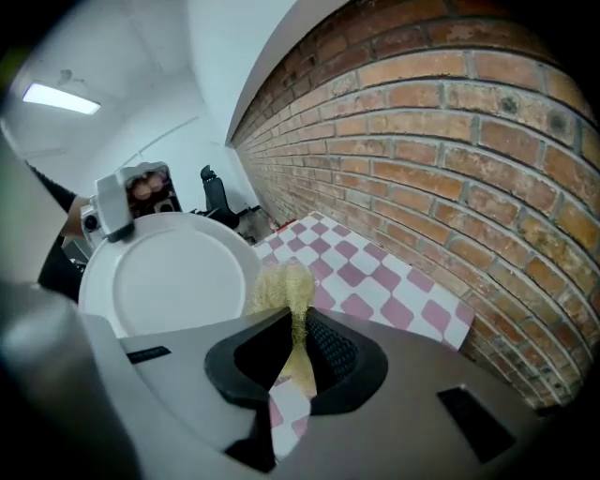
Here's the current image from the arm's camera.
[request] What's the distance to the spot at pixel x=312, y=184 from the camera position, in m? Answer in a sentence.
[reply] From where the picture was taken, the spot at pixel x=312, y=184 is about 0.678m away.
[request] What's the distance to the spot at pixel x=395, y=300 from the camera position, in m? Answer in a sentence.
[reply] From where the picture was taken, the spot at pixel x=395, y=300 is about 0.326m away.
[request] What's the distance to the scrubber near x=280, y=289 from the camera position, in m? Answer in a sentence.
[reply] From where the picture was taken, the scrubber near x=280, y=289 is about 0.114m away.
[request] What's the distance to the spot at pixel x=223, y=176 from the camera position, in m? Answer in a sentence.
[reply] From where the picture was taken, the spot at pixel x=223, y=176 is about 2.388m away.
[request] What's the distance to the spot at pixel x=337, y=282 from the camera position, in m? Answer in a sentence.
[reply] From where the picture was taken, the spot at pixel x=337, y=282 is about 0.425m away.
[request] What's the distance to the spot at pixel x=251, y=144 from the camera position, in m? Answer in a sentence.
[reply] From where the picture was taken, the spot at pixel x=251, y=144 is about 1.208m away.
